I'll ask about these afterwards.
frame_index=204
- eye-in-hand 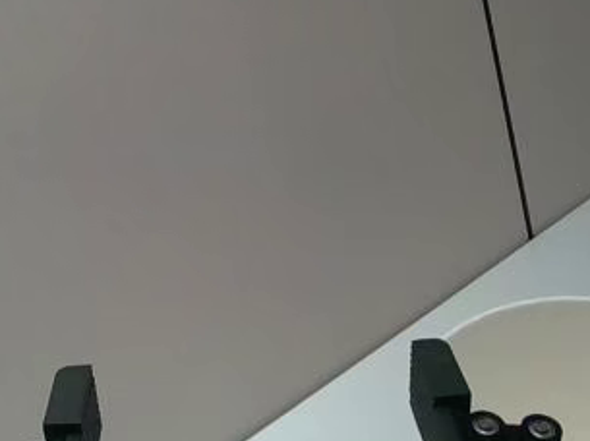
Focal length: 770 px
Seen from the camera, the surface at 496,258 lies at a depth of 51 centimeters.
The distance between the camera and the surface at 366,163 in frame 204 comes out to 43 centimeters.
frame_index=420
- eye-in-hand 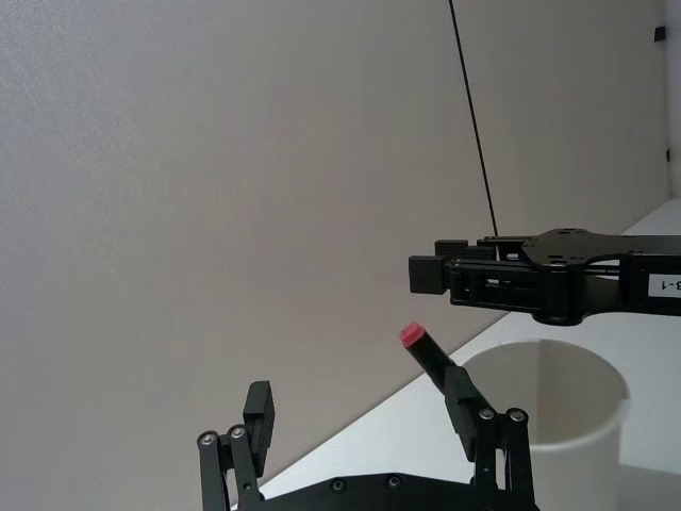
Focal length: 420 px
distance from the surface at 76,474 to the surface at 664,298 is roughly 36 centimeters
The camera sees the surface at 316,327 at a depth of 37 centimeters.
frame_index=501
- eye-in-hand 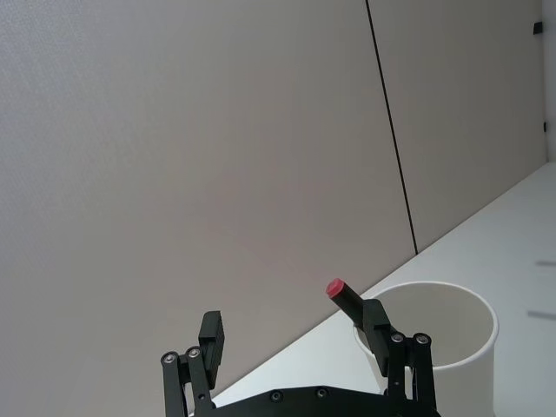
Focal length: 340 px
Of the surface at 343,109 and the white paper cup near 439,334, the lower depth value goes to the white paper cup near 439,334.
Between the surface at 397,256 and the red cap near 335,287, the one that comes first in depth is the red cap near 335,287.
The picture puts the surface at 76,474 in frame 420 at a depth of 29 centimeters.
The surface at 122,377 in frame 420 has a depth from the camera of 30 centimeters.
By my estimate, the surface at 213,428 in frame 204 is 41 centimeters from the camera.
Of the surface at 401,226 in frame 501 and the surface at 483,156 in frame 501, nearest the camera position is the surface at 401,226 in frame 501.
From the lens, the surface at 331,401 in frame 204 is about 44 centimeters away.
